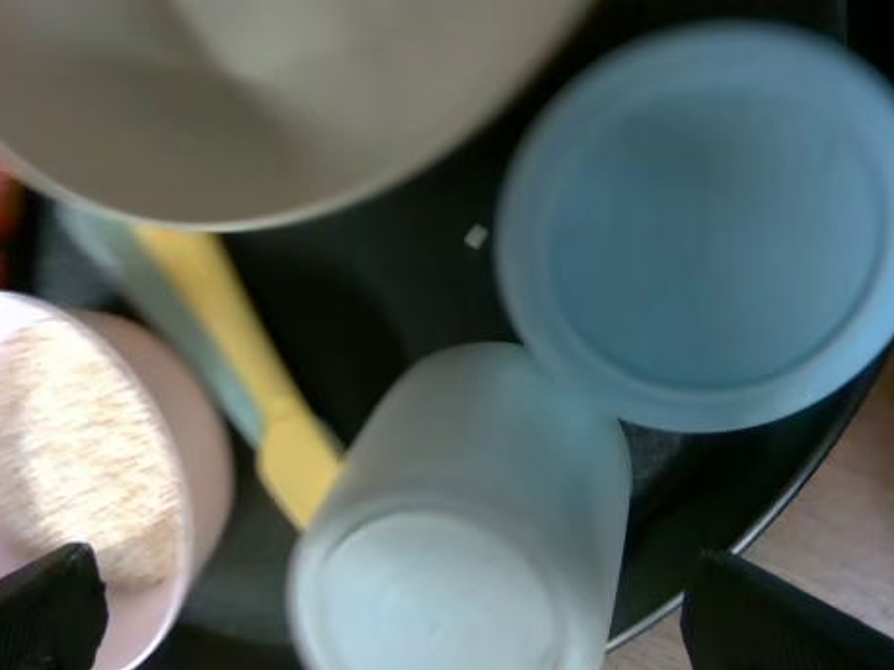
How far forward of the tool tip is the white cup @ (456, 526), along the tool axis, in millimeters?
Approximately 11 mm
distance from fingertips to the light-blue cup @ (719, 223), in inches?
Approximately 2.7 in
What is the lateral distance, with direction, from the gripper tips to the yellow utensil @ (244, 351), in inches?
Left 1.9 in
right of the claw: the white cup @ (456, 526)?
Yes
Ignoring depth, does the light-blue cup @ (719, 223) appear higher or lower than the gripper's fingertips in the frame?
Higher
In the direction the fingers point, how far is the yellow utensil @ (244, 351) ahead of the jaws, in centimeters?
Approximately 10.6 cm
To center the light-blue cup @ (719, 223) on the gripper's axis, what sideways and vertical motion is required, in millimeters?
Right 45 mm / up 51 mm
